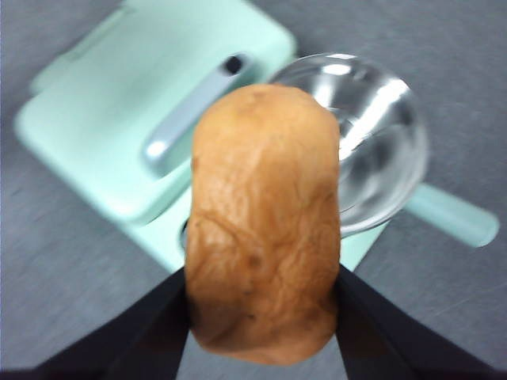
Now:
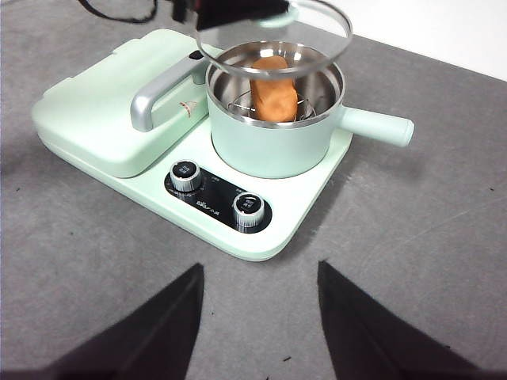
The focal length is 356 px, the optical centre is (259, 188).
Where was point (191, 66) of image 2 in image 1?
[219, 90]
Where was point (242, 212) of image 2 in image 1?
hidden
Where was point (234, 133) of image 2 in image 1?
hidden
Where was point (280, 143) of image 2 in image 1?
hidden
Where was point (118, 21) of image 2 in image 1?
out of view
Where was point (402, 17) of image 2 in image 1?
out of view
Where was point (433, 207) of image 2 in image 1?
[483, 269]
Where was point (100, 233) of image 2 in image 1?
[110, 263]
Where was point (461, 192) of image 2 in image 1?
out of view
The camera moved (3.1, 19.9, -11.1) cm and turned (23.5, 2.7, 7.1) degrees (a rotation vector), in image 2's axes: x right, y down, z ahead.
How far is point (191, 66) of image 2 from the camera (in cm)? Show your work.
Match in image 1: (219, 90)
Lens distortion: small
With the camera's turn undone = (219, 90) rotated by (-23.5, -2.7, -7.1) degrees = (200, 245)
Disparity in y = 245 - 66 = 179 px
Pixels from centre = 245 - 188 = 57 px
Depth = (focal length * move down - pixels from centre * move ahead) / disparity = (356 * 19.9 - 57 * (-11.1)) / 179 = (7084.4 - (-632.7)) / 179 = 7717.1 / 179 = 43.1 cm
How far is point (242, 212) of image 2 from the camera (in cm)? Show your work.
Match in image 1: hidden, so can't triangulate
Depth by eye: about 36.9 cm
